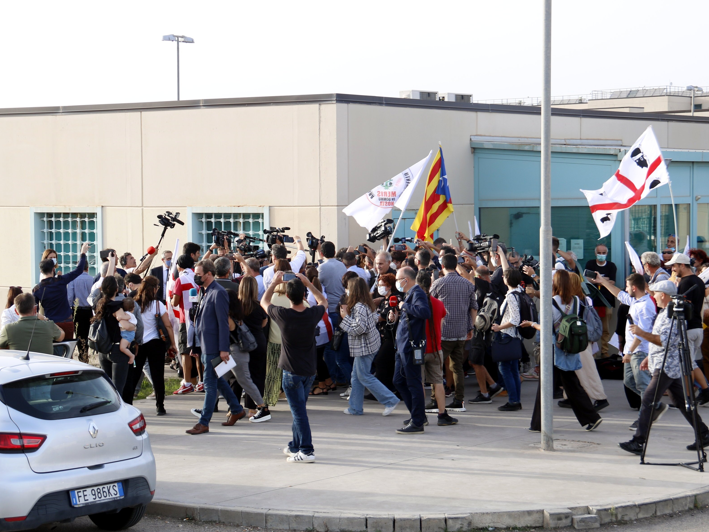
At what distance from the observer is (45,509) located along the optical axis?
21.8 feet

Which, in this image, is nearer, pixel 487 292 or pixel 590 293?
pixel 487 292

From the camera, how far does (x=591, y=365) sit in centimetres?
1164

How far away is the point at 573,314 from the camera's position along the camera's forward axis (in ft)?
37.1

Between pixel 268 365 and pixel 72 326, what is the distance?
10.3 feet

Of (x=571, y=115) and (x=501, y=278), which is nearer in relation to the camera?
(x=501, y=278)

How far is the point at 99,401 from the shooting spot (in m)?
7.33

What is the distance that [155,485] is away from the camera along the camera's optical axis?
7818 millimetres

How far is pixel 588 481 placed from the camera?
8.81 metres

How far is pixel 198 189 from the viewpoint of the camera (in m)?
18.9

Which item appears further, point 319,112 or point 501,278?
point 319,112

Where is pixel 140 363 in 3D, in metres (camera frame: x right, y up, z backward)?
(-2.63, -1.20, -12.05)

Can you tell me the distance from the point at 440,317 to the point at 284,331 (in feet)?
8.36

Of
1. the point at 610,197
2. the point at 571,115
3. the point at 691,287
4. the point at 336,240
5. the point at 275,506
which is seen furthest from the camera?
the point at 571,115

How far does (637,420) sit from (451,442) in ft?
6.27

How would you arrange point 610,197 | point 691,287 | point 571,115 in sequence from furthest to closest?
1. point 571,115
2. point 610,197
3. point 691,287

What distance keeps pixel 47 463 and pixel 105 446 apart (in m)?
0.49

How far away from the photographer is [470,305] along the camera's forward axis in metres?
12.4

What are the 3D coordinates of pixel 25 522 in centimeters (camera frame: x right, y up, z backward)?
(-222, -173, -657)

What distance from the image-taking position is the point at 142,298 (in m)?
12.0

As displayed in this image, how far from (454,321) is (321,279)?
2373 millimetres

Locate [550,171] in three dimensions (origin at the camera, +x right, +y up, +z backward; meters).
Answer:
(1.94, 0.94, -9.97)

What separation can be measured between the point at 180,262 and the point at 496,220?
29.3 ft
